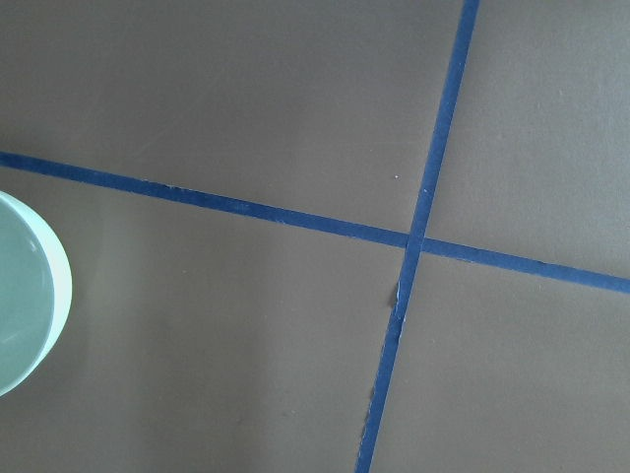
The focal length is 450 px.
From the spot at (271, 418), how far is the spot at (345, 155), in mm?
The distance of the spot at (271, 418) from the spot at (345, 155) is about 191 millimetres.
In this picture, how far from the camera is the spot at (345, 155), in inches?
The spot at (345, 155) lies at roughly 11.9 inches from the camera.
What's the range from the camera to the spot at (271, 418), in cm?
The camera is separated from the spot at (271, 418) by 32.2 centimetres.
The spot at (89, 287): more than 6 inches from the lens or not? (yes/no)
yes
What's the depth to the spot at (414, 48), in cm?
The distance between the lens and the spot at (414, 48) is 29.6 centimetres.
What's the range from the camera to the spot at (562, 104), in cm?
The range from the camera to the spot at (562, 104) is 29.9 centimetres.
